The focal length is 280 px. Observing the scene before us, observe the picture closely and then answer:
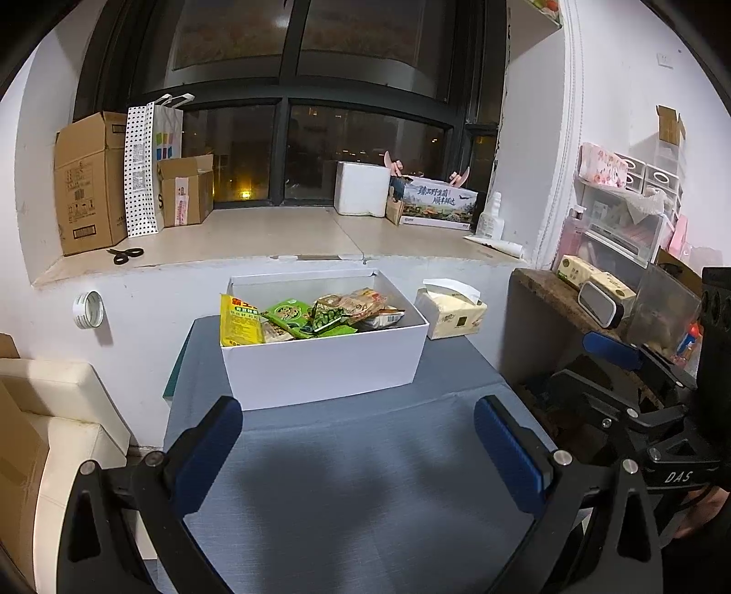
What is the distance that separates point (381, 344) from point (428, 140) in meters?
1.020

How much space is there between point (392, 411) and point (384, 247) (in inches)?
15.41

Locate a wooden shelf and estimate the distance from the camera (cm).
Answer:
(553, 297), 59.3 cm

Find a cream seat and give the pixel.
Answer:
(55, 411)

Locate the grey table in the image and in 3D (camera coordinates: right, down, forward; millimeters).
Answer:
(366, 494), at (7, 209, 283)

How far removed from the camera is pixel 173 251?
52.2 centimetres

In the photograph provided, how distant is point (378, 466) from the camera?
318mm

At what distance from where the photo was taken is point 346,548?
0.221 m

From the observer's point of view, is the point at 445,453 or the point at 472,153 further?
the point at 472,153

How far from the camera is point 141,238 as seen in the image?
23.04 inches

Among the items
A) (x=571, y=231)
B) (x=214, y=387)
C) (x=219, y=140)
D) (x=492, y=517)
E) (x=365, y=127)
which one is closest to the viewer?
(x=492, y=517)

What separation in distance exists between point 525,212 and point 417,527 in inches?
34.31

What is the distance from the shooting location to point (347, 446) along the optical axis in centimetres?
33.9

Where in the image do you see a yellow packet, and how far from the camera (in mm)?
(238,321), 359 mm

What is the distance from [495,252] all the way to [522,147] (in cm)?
38.4

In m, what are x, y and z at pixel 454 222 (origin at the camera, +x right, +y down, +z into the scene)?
(0.341, -0.339, 0.937)

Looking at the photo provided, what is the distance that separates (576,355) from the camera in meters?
1.096

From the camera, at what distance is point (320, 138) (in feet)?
2.911

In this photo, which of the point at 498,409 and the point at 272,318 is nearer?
the point at 498,409

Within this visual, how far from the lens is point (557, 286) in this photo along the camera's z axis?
653mm

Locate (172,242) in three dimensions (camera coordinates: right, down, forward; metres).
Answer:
(-0.468, -0.182, 0.565)

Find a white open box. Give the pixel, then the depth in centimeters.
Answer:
(320,366), 36.0 centimeters

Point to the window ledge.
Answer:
(283, 233)
